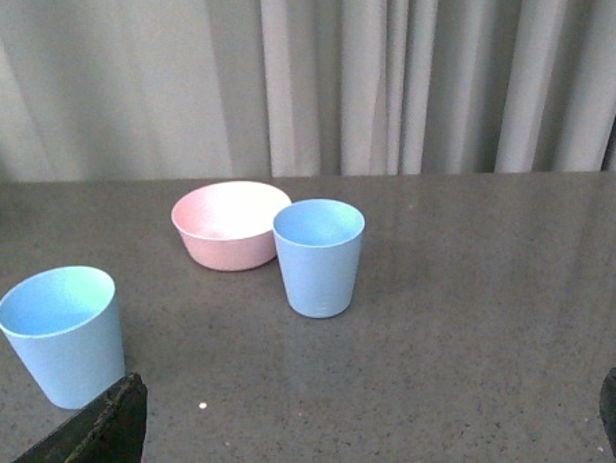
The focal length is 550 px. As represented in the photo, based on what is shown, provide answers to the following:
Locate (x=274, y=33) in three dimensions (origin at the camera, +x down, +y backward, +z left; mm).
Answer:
(-220, -628, 37)

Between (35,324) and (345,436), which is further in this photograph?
(35,324)

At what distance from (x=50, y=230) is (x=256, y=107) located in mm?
281

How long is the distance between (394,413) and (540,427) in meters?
0.10

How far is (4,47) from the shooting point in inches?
25.69

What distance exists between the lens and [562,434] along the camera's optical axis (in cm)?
36.3

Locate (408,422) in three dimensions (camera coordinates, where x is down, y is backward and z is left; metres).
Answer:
(0.134, -0.377, -0.070)

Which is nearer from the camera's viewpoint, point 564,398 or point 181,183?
point 564,398

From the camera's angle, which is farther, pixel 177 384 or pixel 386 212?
pixel 386 212

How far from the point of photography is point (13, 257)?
58.0 cm

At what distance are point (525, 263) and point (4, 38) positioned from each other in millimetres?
627

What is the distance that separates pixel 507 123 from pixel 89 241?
0.53m

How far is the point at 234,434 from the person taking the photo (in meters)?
0.37

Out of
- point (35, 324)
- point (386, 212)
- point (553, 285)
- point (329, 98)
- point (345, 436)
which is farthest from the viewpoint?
point (329, 98)

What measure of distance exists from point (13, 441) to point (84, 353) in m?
0.08

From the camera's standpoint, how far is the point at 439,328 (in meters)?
0.46

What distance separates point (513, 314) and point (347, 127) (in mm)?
329

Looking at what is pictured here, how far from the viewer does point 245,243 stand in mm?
519

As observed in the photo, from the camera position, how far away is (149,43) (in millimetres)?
657

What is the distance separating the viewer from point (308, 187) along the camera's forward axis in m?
0.71

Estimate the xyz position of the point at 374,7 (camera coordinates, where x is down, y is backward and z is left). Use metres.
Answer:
(-0.239, -0.599, -0.072)

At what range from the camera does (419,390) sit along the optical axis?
0.40 metres

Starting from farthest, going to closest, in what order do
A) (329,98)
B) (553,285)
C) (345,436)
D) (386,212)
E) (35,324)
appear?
1. (329,98)
2. (386,212)
3. (553,285)
4. (35,324)
5. (345,436)
